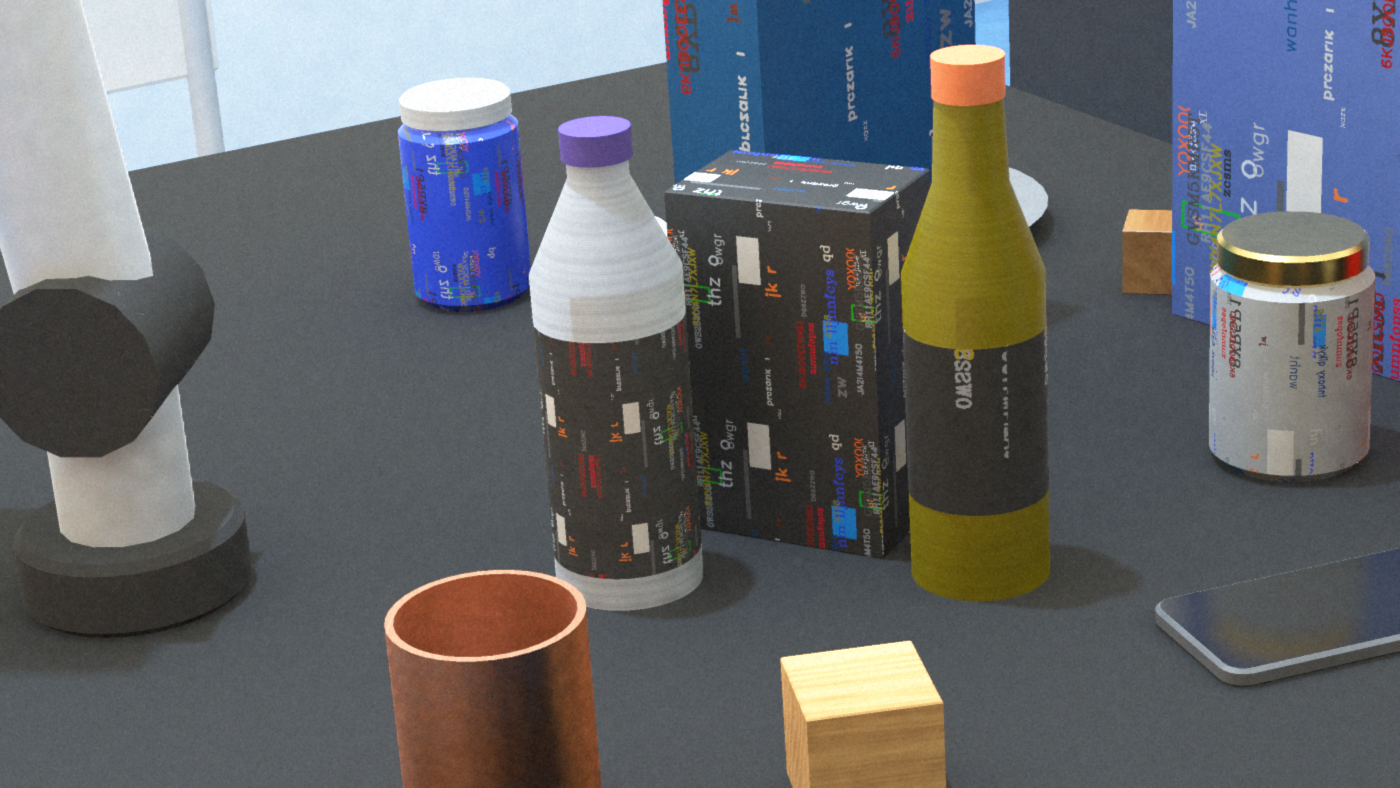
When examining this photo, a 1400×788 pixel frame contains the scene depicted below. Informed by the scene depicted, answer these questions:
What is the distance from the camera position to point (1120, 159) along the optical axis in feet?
5.63

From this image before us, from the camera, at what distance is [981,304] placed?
1105mm

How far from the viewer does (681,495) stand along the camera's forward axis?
1162 millimetres

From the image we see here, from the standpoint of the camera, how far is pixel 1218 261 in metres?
1.24

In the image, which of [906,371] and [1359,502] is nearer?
[906,371]

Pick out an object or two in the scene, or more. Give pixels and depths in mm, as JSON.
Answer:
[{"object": "mug", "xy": [495, 697], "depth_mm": 916}]

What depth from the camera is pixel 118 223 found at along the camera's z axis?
1138 mm

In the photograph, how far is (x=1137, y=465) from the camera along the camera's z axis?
1277mm

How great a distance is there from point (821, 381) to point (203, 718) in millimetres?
299

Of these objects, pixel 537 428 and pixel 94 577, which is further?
pixel 537 428

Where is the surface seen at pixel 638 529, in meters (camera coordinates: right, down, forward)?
(-0.026, 0.058, 1.155)

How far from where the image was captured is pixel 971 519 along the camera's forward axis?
1.14 m

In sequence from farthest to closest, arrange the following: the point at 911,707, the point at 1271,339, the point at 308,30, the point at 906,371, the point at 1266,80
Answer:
the point at 308,30 > the point at 1266,80 > the point at 1271,339 > the point at 906,371 > the point at 911,707

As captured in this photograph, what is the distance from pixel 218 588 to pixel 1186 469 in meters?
0.45

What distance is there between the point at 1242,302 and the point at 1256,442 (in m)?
0.07

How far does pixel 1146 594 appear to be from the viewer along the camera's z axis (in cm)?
115.2

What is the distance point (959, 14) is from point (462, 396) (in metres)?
0.32

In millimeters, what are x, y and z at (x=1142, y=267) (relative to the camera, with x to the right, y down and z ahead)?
(242, -69, 1483)
